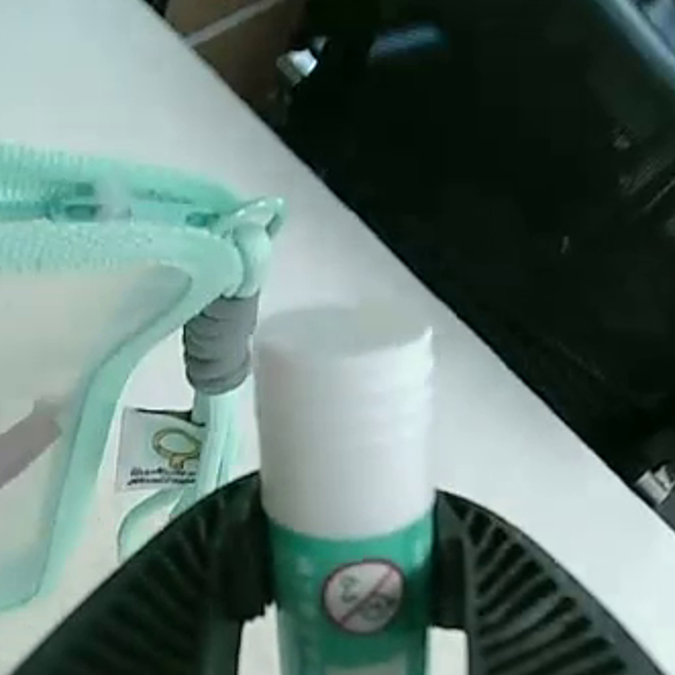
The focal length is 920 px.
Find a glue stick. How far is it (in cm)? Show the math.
Location: (347, 584)
Edges: (278, 599), (427, 597)
Span in pixels = sqrt((427 - 278)**2 + (599 - 597)**2) = 149 px
Physical span ~ 2.0 cm
Depth = focal length * physical span / span in pixels = 920 * 2.0 / 149 = 12.3 cm
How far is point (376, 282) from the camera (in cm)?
56.2
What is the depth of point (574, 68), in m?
0.549
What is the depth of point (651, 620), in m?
0.524
